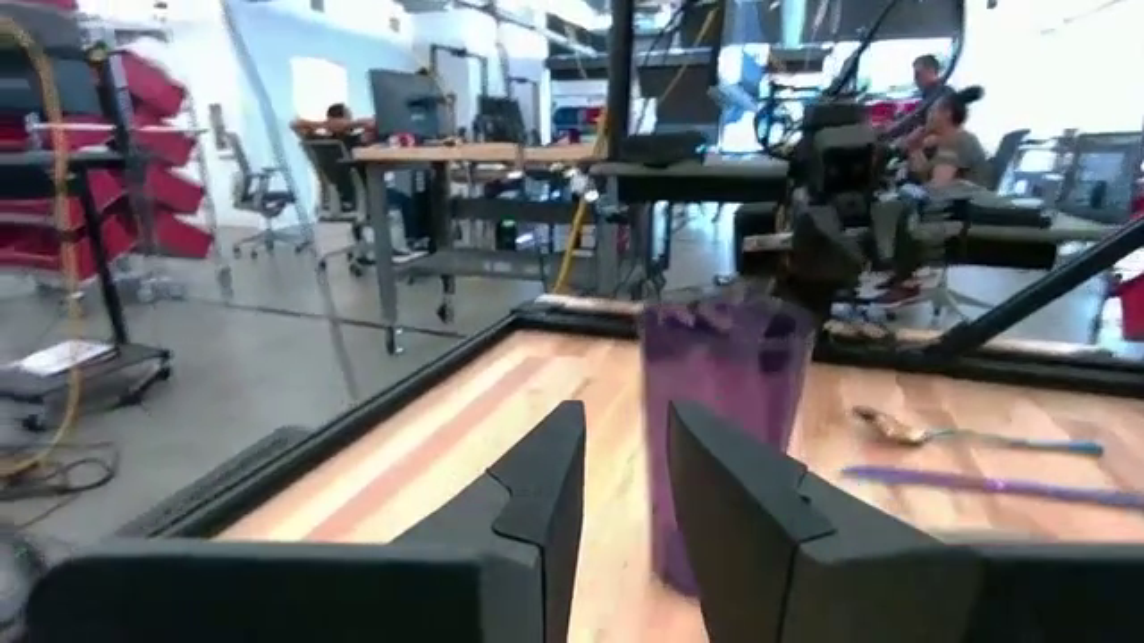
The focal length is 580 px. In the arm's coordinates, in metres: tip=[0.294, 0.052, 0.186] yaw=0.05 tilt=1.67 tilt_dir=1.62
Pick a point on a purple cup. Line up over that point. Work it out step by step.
Purple cup: pixel (724, 347)
Spot straight below the gripper: below the picture
Gap right in the picture: about 0.057 m
Gap up in the picture: about 0.155 m
Picture right, in the arm's axes = (cos(yaw), sin(yaw)) = (cos(0.05), sin(0.05)) = (0.999, 0.050)
Picture up, in the arm's axes = (-sin(yaw), cos(yaw)) = (-0.050, 0.999)
Move = gap right * picture right + gap up * picture up = 0.057 * (0.999, 0.050) + 0.155 * (-0.050, 0.999) = (0.049, 0.158) m
Target = tip + move = (0.294, 0.052) + (0.049, 0.158) = (0.343, 0.210) m
Length of the move = sqrt(0.049^2 + 0.158^2) = 0.165 m
Lined up before the move (within 0.02 m)? 0.165 >= 0.02, so no
